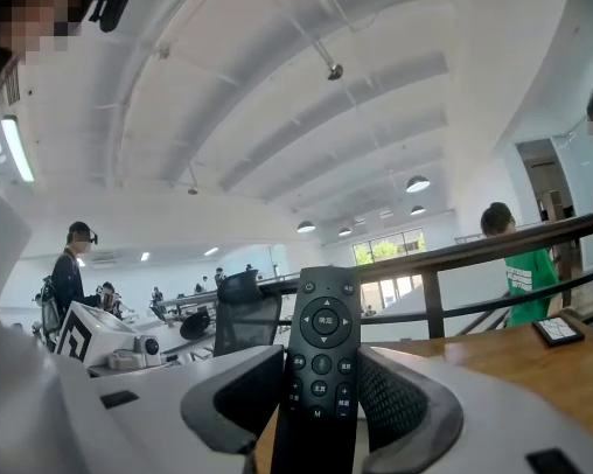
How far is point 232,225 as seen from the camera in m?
4.380

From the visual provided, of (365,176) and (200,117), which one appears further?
(365,176)

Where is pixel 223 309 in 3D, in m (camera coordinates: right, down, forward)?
(-0.448, 0.425, 0.981)

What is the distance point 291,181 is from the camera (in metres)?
4.509

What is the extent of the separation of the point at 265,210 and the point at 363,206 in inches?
126.30

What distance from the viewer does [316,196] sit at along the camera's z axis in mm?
5228

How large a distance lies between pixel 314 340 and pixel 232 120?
336.2 centimetres

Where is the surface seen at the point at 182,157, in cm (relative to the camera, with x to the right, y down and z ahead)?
(-208.5, -148.3, 292.6)

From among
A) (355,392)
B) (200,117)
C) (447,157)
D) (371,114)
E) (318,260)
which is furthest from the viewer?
(318,260)

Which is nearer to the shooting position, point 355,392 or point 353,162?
point 355,392

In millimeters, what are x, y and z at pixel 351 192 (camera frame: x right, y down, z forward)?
(1609, -1360, 5034)

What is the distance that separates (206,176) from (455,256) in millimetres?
4331

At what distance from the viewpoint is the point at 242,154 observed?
3455 mm

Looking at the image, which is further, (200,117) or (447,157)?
(447,157)

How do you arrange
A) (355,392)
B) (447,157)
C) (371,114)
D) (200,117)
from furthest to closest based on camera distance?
1. (447,157)
2. (371,114)
3. (200,117)
4. (355,392)

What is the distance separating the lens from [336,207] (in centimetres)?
578.3

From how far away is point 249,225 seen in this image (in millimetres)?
4715

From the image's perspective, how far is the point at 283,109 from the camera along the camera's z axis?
8.565 ft

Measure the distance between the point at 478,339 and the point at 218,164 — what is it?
13.913 ft

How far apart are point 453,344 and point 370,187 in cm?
511.4

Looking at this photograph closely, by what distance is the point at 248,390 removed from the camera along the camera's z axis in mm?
60

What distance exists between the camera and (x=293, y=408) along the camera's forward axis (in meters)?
0.074

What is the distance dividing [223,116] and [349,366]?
122.93 inches
